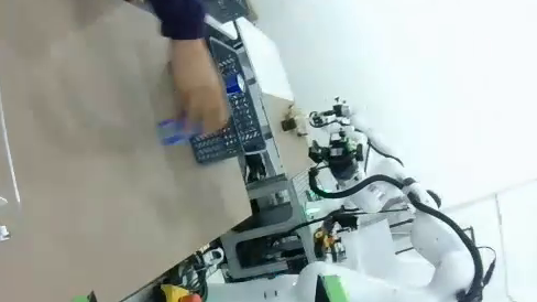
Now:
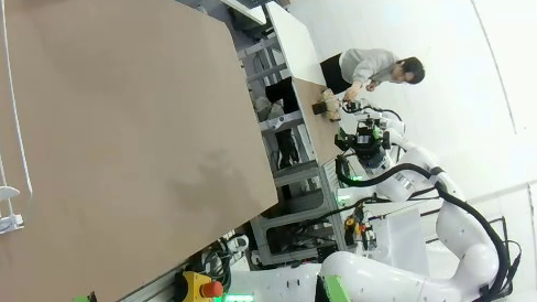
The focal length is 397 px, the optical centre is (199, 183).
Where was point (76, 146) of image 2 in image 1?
[59, 156]
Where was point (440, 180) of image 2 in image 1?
[413, 190]
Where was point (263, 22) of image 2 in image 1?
[234, 37]
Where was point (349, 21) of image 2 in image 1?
[316, 37]
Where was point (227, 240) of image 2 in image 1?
[202, 253]
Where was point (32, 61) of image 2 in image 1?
[16, 69]
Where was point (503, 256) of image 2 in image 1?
[478, 262]
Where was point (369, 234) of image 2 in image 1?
[337, 246]
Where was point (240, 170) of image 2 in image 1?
[215, 183]
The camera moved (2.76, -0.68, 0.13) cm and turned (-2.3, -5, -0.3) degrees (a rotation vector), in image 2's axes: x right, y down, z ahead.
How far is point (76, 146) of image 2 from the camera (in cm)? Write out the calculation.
In image 1: (59, 156)
Lens distortion: too large to triangulate
Estimated depth: about 57.4 cm
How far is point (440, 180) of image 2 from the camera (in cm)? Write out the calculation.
In image 1: (413, 190)
Lens distortion: too large to triangulate
Estimated depth: about 91.9 cm
